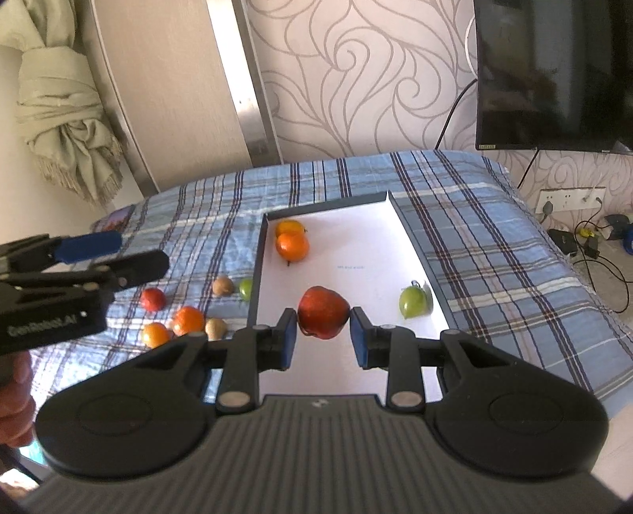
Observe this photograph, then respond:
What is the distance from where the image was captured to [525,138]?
0.52 metres

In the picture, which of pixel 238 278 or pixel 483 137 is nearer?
pixel 238 278

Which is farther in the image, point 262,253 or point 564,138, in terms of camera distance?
point 564,138

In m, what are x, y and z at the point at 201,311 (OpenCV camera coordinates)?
(-0.145, 0.083, 0.329)

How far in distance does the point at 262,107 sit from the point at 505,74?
51.9cm

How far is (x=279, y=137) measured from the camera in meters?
0.65

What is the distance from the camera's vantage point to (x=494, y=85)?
0.46 metres

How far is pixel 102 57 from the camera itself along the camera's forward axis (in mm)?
432

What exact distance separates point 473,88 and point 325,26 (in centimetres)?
35.8

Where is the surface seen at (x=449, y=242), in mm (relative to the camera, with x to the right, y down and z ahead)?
(161, -1, 347)

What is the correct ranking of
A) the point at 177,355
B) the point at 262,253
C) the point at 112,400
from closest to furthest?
the point at 112,400
the point at 177,355
the point at 262,253

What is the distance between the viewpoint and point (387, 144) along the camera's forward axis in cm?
65.6

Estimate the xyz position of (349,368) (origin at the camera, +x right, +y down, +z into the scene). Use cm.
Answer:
(2.4, 11.1, 24.2)

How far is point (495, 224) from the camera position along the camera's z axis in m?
0.35

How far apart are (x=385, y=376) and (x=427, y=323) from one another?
0.07 meters

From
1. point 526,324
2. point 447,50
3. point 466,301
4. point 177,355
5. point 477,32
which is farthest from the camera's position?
point 447,50

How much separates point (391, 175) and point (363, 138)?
205mm

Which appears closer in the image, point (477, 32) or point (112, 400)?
point (112, 400)

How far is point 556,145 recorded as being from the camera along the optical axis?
1.705ft

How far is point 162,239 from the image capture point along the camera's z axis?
467 mm

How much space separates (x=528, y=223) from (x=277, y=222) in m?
0.36

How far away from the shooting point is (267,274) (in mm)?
339

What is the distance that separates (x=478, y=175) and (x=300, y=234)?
0.33 meters
